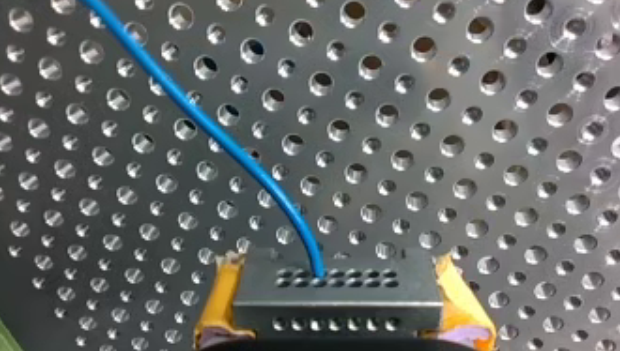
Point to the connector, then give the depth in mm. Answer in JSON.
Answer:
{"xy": [339, 299], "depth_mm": 105}

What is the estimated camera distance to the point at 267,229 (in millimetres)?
251

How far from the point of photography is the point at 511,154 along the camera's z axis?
0.723ft

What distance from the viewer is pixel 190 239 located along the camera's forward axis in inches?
10.23

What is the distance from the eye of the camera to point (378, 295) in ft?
0.346

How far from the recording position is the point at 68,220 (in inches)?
10.40

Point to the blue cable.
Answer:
(207, 130)

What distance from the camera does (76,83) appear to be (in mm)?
232

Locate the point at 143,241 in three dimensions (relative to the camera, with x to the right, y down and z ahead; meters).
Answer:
(-0.077, 0.031, 0.264)

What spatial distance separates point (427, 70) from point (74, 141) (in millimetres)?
151

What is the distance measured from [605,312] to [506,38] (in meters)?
0.137

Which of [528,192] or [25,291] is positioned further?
[25,291]

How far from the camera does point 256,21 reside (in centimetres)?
21.0

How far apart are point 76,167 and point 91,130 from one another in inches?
0.82

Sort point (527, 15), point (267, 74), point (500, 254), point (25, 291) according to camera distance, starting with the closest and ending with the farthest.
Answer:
point (527, 15)
point (267, 74)
point (500, 254)
point (25, 291)

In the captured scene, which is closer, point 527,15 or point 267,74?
point 527,15

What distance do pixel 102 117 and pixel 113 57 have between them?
0.027 m

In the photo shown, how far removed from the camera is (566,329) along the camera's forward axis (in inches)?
10.04

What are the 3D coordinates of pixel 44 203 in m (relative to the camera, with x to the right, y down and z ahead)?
(-0.121, 0.013, 0.261)
